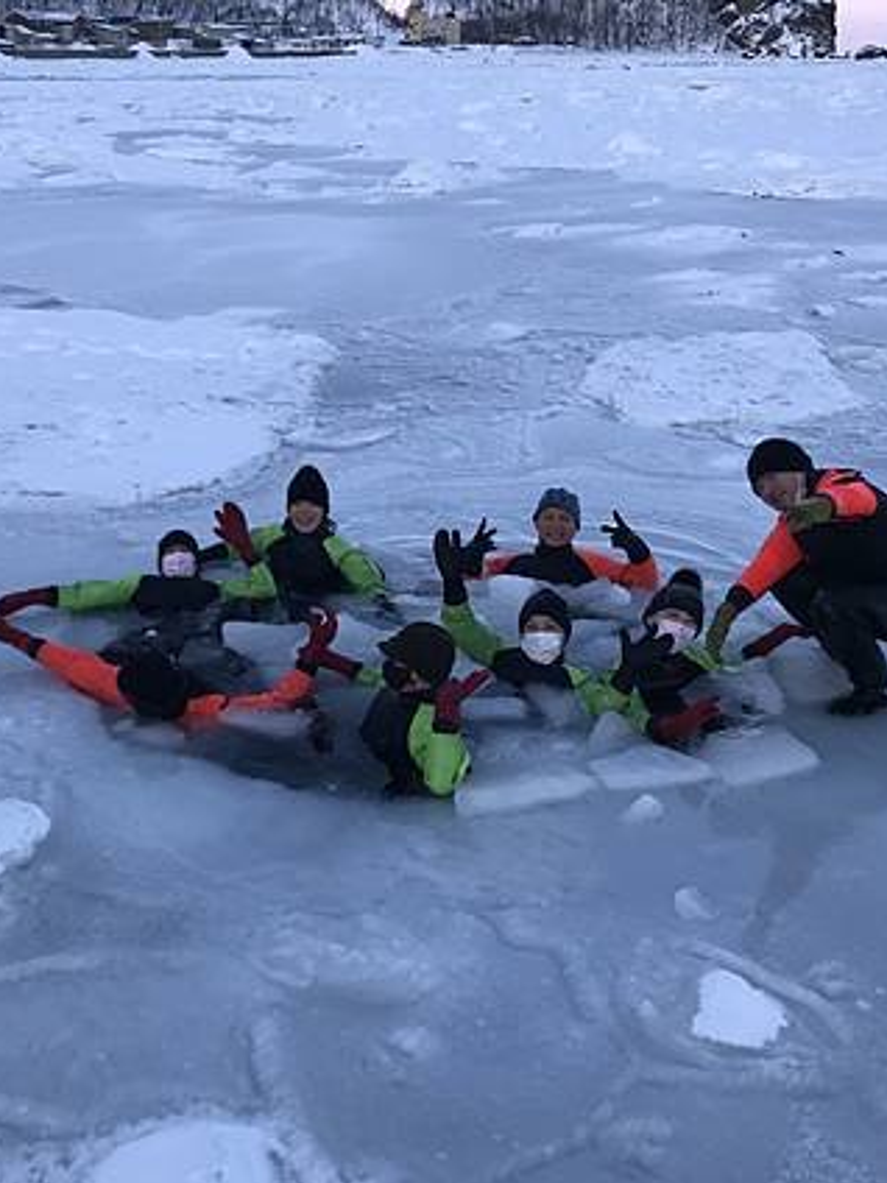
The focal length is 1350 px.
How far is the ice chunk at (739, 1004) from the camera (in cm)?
293.0
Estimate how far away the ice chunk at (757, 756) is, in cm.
405.5
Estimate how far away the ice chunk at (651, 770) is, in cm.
394.4
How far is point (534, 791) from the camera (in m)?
3.824
